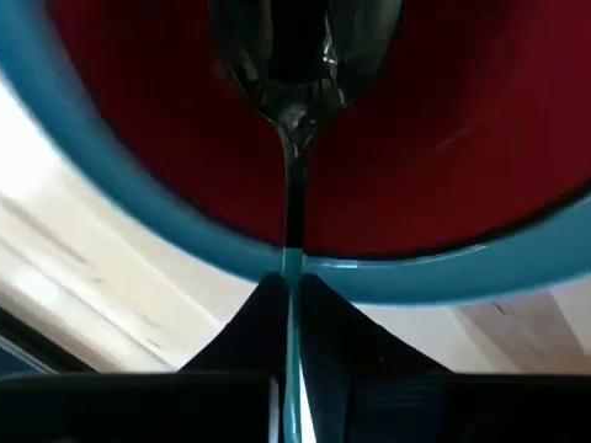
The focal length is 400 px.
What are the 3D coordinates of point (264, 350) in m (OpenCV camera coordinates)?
(-0.005, 0.021, 0.064)

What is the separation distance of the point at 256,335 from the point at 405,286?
117mm

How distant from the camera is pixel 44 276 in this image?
0.25 m

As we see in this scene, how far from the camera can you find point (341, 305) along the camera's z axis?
3.35 inches

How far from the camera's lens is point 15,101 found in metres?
0.16

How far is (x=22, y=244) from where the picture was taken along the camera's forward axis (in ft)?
0.76

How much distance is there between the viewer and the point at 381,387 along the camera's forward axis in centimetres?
5.3

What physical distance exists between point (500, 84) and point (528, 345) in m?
0.14

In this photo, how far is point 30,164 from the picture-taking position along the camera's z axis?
0.19 m

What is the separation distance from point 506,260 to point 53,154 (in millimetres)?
201

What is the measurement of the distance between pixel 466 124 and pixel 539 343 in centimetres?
12.8

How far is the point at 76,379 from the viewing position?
1.28 inches

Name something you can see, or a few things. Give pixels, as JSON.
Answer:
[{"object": "spoon", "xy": [293, 147]}]

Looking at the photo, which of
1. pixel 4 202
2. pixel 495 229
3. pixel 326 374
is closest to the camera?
pixel 326 374

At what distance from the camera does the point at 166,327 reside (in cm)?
26.0

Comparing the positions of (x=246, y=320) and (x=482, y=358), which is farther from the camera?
(x=482, y=358)

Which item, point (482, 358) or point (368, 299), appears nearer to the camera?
point (368, 299)

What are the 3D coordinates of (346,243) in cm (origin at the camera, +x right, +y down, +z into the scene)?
(2.0, 0.9, 16.4)
